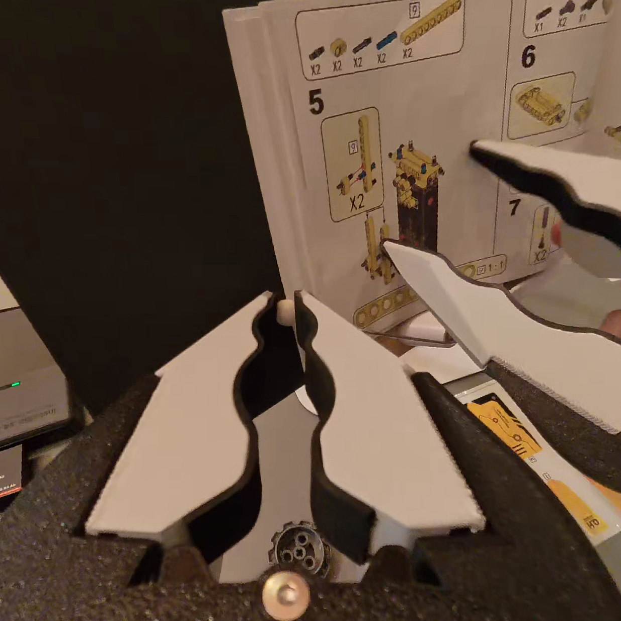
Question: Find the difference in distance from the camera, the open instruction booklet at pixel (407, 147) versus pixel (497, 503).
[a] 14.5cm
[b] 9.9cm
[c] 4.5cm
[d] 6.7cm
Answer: b

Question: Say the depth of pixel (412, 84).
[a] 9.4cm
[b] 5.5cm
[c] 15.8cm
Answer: c

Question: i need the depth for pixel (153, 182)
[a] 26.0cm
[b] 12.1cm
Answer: b

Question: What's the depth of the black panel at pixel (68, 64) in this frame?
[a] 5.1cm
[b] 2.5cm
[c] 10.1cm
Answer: c

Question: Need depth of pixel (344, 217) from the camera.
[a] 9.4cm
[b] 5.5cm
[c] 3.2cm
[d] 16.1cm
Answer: d

